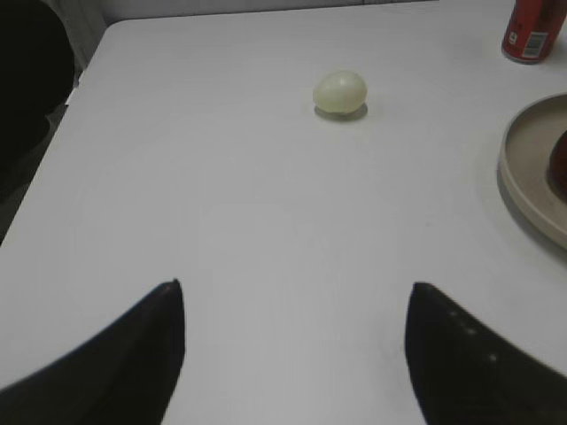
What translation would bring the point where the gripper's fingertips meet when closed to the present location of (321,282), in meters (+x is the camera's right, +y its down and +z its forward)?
(0.025, 0.033, 0.222)

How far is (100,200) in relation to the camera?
41.4cm

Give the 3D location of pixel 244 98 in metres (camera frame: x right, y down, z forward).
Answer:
(-0.048, -0.119, 0.511)

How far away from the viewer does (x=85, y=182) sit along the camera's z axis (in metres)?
0.432

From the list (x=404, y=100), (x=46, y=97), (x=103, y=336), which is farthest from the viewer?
(x=46, y=97)

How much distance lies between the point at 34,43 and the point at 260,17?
0.316 m

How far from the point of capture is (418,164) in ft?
1.380

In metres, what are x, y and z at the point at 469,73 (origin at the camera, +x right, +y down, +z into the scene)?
(0.215, -0.148, 0.514)

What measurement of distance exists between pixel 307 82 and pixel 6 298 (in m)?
0.376

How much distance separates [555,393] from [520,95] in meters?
0.490

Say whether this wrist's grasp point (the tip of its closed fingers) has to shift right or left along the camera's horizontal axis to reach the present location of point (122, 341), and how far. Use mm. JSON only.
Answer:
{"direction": "left", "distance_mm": 34}

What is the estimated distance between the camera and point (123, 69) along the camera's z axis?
0.568 meters

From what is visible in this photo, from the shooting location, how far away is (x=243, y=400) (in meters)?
0.288

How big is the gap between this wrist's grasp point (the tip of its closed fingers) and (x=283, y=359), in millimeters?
200

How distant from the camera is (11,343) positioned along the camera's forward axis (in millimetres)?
324

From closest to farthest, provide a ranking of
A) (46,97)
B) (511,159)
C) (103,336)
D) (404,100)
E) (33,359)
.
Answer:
(103,336) < (33,359) < (511,159) < (404,100) < (46,97)

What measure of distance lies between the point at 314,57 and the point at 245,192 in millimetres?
244

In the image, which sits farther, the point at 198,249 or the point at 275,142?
the point at 275,142

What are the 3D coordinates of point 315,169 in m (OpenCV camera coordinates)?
(0.029, -0.030, 0.425)

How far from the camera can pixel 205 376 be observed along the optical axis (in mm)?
300

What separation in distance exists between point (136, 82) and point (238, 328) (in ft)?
1.191

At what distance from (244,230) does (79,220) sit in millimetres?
154

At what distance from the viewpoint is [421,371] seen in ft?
0.355

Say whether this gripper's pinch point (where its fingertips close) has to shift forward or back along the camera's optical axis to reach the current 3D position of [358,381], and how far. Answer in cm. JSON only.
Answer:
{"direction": "forward", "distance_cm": 17.2}

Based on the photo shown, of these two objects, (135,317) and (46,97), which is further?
(46,97)

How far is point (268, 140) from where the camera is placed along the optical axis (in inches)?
18.03

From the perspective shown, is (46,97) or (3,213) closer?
(3,213)
